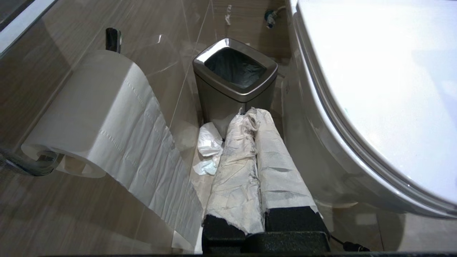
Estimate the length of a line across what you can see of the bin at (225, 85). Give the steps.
Real size ≈ 26.3 cm
Edge pixels: (200, 102), (270, 58)
Apparent size = √((270 − 200)² + (102 − 58)²) = 83 px
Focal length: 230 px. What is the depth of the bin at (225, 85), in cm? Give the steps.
Distance = focal length × real size / apparent size = 230 × 26.3 / 83 = 72.9 cm
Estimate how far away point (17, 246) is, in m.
0.21
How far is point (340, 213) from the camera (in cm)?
68.8
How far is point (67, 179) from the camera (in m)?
0.26
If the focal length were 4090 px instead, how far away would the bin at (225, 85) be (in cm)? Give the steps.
Distance = focal length × real size / apparent size = 4090 × 26.3 / 83 = 1296.0 cm
